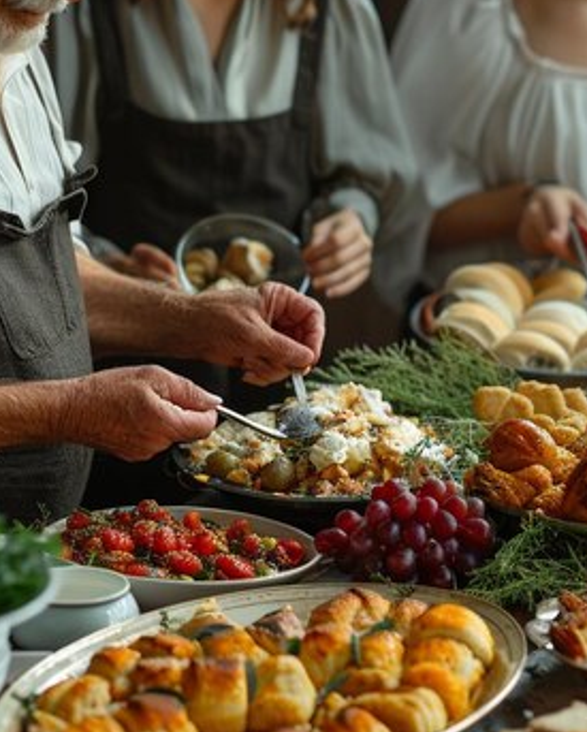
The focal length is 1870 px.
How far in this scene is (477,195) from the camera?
432 centimetres

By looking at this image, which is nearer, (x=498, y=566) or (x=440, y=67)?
(x=498, y=566)

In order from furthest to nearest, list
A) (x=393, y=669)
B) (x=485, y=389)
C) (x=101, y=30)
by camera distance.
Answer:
(x=101, y=30)
(x=485, y=389)
(x=393, y=669)

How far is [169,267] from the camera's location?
3.50 meters

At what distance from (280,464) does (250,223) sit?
3.32 ft

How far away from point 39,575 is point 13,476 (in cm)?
93

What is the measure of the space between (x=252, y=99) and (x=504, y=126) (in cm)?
71

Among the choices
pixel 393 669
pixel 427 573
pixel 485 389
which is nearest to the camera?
pixel 393 669

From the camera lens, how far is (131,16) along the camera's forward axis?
3.87 metres

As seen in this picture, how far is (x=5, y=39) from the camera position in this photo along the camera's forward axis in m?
2.61

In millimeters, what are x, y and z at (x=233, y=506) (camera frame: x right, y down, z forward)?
(-88, 208, 2757)

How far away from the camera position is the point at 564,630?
2076mm

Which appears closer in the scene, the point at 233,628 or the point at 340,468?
the point at 233,628

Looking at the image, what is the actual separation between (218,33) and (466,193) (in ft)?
2.63

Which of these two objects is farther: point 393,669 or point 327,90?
point 327,90

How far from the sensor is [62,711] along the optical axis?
190cm

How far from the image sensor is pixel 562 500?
2.42 m

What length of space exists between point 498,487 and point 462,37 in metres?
2.08

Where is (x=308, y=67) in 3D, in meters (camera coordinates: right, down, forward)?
(0.03, -0.64, 3.97)

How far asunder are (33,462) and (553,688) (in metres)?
0.96

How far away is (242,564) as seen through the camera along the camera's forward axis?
2.38 metres

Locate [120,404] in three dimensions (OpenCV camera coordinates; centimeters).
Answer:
(-22, 5, 241)

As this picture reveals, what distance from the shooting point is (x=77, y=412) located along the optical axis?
8.02 feet
